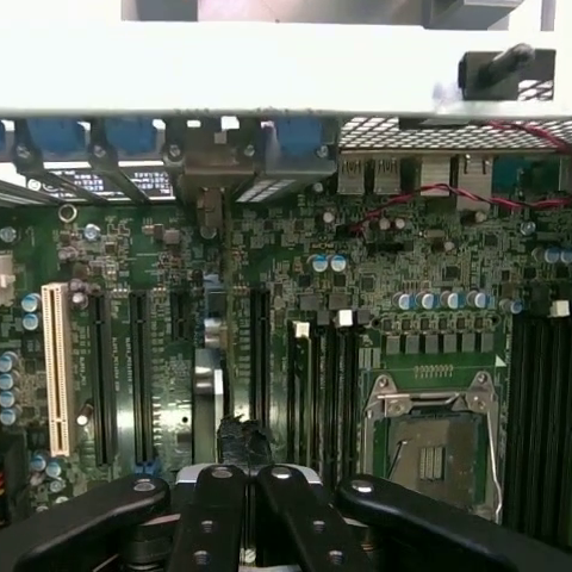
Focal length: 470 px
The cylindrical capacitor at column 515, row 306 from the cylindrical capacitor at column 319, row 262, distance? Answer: ~10.9 cm
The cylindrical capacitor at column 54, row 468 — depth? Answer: Looks like 24.1 cm.
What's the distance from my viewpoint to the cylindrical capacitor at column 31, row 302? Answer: It's about 23.1 cm away.
